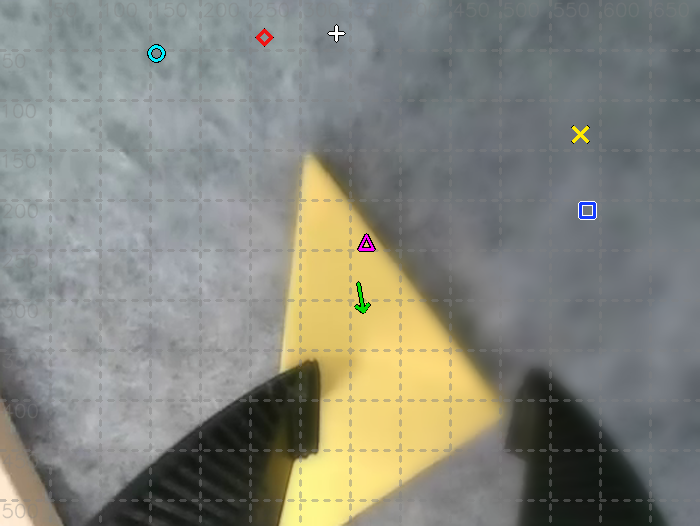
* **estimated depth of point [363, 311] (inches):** 4.8
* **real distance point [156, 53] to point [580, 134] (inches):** 3.2
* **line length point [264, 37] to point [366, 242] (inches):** 1.7
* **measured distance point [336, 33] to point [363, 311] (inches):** 2.1
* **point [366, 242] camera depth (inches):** 4.7
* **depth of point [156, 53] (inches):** 4.5
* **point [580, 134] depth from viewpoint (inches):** 4.5
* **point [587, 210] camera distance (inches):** 4.7
